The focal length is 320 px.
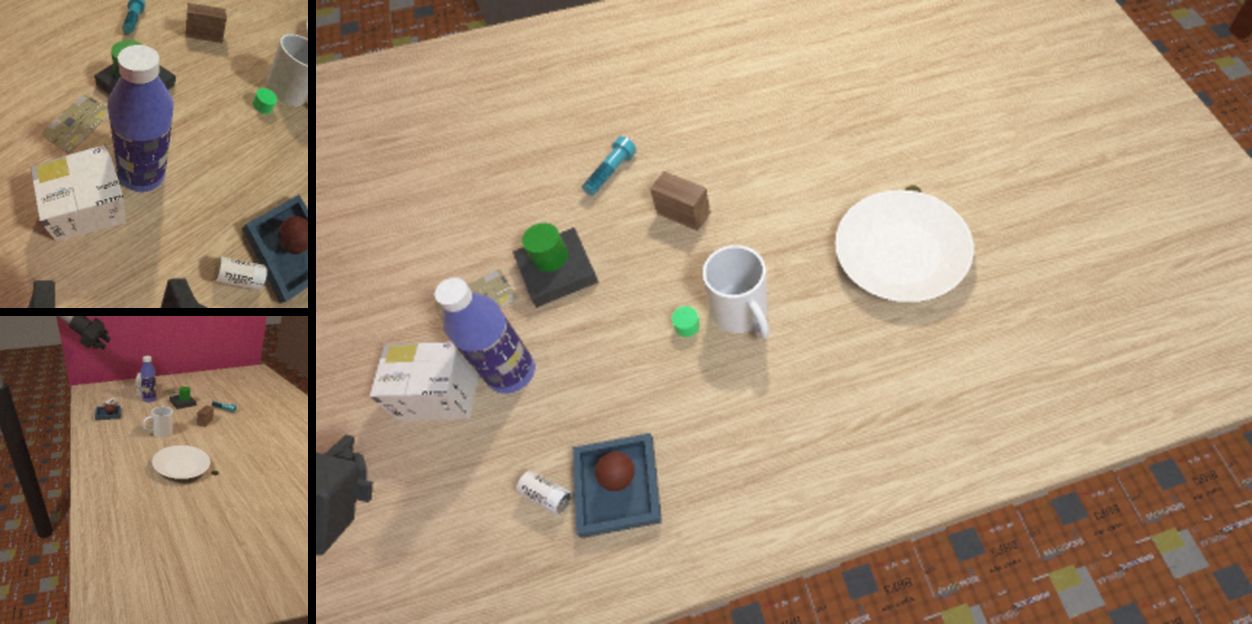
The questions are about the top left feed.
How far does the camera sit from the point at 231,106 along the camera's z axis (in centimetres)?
43.0

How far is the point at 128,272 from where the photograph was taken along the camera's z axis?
305mm

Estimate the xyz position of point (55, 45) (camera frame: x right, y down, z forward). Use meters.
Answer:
(-0.153, -0.188, 0.495)

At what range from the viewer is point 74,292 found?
29.0cm

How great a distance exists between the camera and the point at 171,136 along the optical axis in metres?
0.40

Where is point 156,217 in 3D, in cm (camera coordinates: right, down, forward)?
(0.3, 6.8, 34.0)

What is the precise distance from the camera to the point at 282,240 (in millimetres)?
307

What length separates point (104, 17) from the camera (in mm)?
538

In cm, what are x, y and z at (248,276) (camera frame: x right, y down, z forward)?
(9.8, 11.3, 28.5)

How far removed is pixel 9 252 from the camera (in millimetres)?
308

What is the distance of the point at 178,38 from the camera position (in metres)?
0.51

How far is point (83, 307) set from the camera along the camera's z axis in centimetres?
28.3
